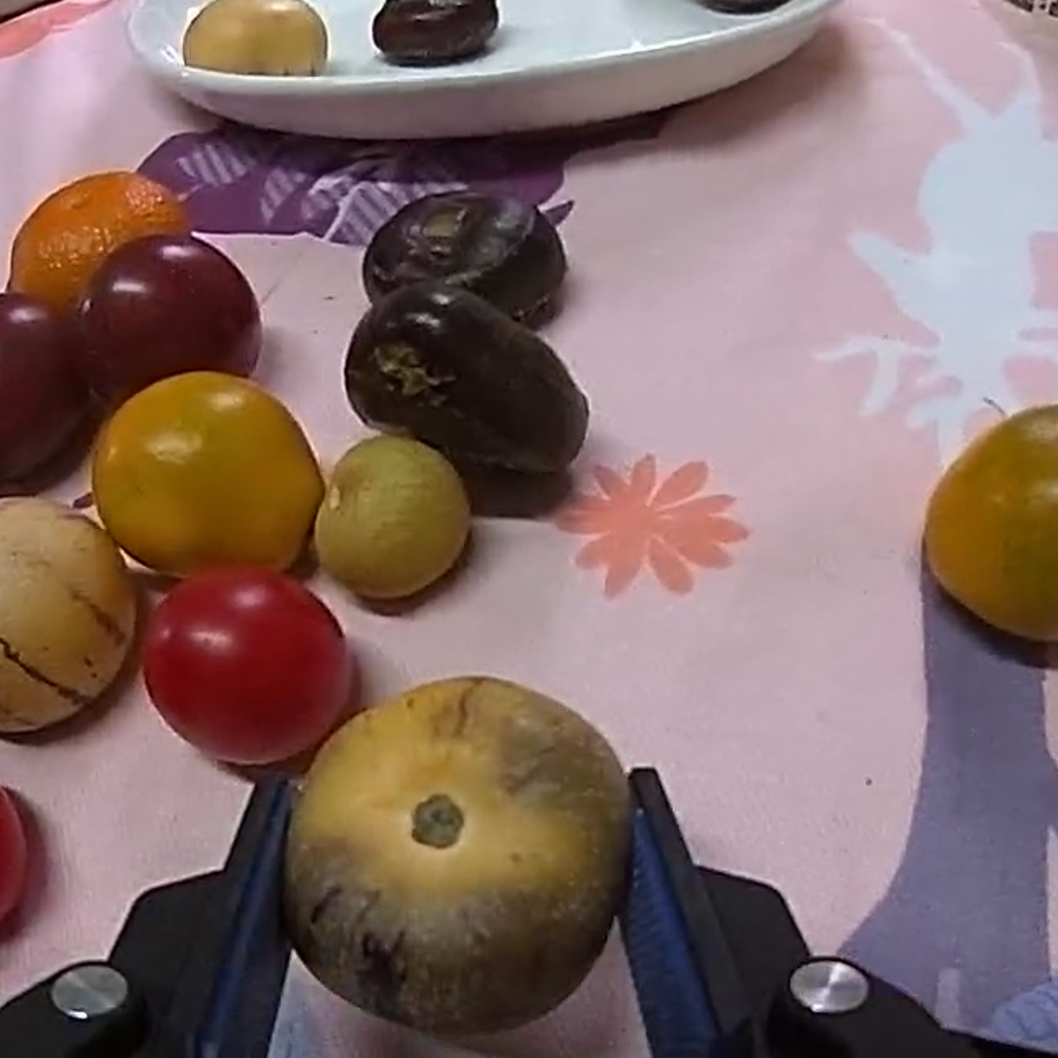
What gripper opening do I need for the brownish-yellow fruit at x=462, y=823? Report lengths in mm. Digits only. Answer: 36
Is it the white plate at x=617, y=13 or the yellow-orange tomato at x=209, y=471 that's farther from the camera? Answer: white plate
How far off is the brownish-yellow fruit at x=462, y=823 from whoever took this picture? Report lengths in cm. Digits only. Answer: 9.9
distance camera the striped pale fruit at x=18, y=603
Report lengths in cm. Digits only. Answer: 14.8
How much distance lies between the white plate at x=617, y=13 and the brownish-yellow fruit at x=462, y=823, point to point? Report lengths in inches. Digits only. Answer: 12.4
